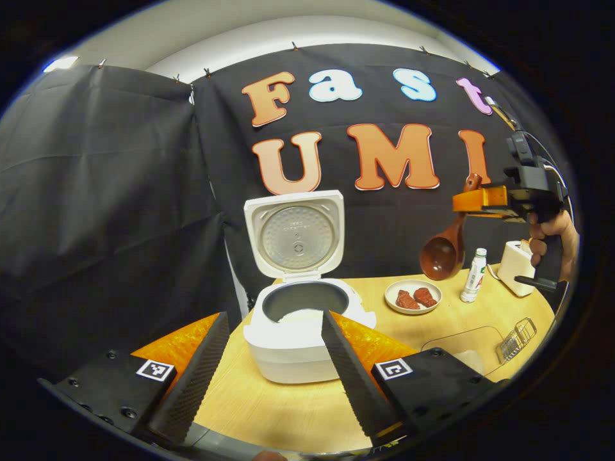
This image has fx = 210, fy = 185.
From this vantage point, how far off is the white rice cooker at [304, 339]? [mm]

Approx. 284 millimetres

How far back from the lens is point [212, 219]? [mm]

Approx. 942 millimetres

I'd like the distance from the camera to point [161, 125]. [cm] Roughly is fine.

Approx. 62 centimetres

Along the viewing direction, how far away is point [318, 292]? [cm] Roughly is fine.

Approx. 54 centimetres

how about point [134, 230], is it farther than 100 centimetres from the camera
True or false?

False

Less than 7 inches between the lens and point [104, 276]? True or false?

False

